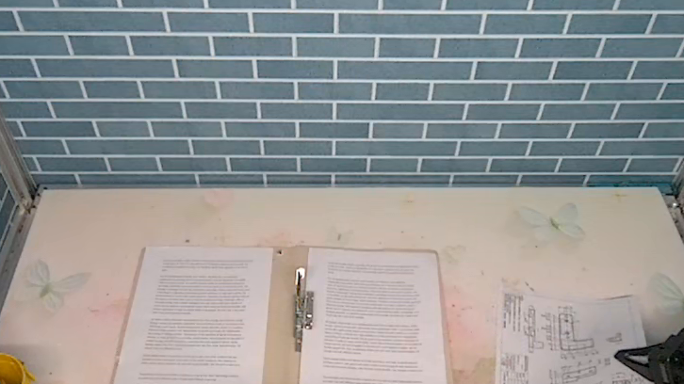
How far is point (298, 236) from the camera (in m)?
1.17
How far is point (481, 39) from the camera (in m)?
1.05
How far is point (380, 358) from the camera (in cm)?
102.6
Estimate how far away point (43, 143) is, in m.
1.21
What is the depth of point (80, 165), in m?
1.24
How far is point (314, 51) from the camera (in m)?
1.06
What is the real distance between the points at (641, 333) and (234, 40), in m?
0.73
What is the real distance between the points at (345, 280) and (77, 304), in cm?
42.2
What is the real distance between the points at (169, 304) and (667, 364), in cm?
70.9
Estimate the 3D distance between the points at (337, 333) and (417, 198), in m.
0.33
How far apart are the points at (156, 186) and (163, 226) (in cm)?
11.9
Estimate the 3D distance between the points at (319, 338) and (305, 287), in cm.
8.6
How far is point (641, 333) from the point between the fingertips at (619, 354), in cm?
5.3
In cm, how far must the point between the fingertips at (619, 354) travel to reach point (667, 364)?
10.6
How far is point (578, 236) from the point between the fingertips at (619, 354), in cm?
28.2
